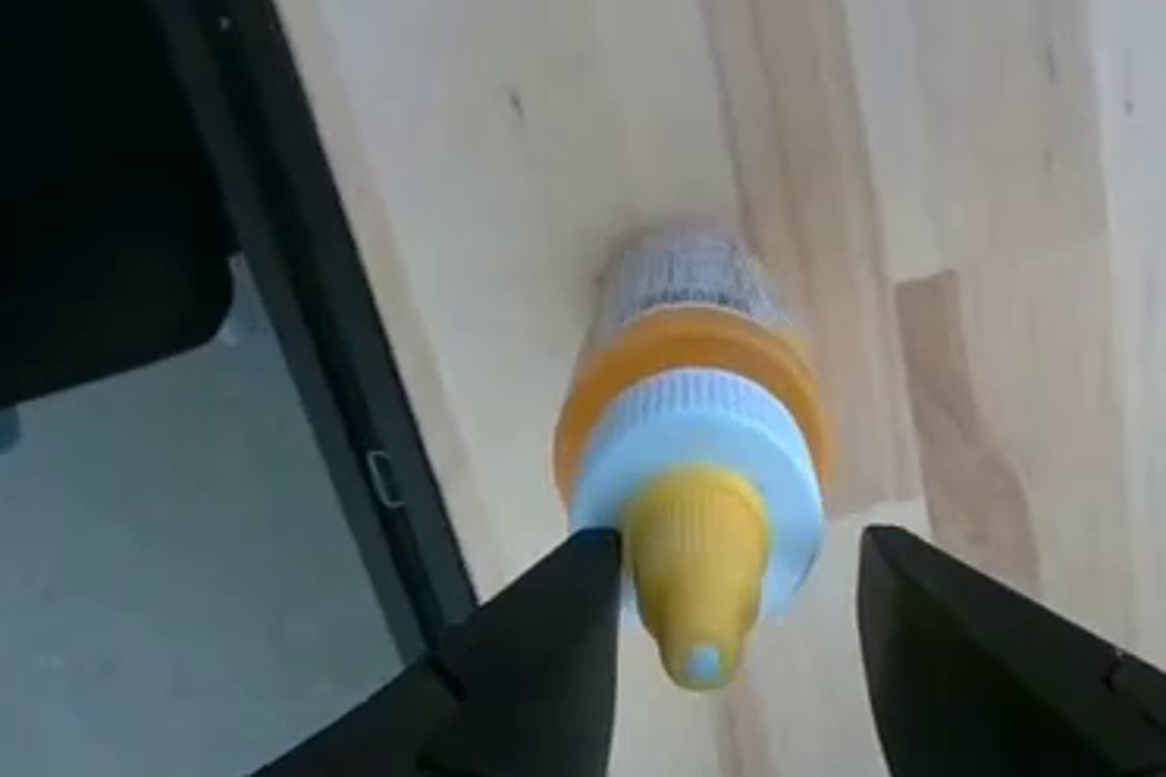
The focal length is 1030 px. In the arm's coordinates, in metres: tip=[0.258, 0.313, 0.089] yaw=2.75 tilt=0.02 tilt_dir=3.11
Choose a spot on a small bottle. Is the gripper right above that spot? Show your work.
Small bottle: at (691, 427)
Going straight down, the gripper lands at: (762, 581)
Error right in the image ≈ -0.007 m
Error up in the image ≈ 0.013 m
Image right, in the arm's axes = (cos(yaw), sin(yaw)) = (cos(2.75), sin(2.75)) = (-0.924, 0.382)
Image up, in the arm's axes = (-sin(yaw), cos(yaw)) = (-0.382, -0.924)
Move = error right * image right + error up * image up = -0.007 * (-0.924, 0.382) + 0.013 * (-0.382, -0.924) = (0.002, -0.015) m
New position = tip + move = (0.258, 0.313) + (0.002, -0.015) = (0.260, 0.298) m
Length of the move = sqrt(0.002^2 + (-0.015)^2) = 0.015 m
Lined up (within 0.02 m)? 0.015 < 0.02, so yes
